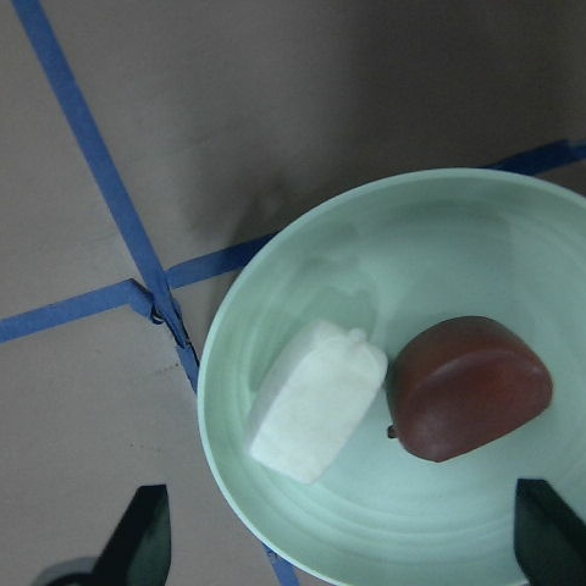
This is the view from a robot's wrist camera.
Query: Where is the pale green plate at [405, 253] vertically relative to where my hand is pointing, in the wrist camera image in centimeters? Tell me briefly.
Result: Approximately 6.6cm up.
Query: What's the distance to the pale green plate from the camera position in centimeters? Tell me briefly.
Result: Maybe 22.9cm.
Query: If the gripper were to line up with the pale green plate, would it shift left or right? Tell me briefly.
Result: Right, no doubt.
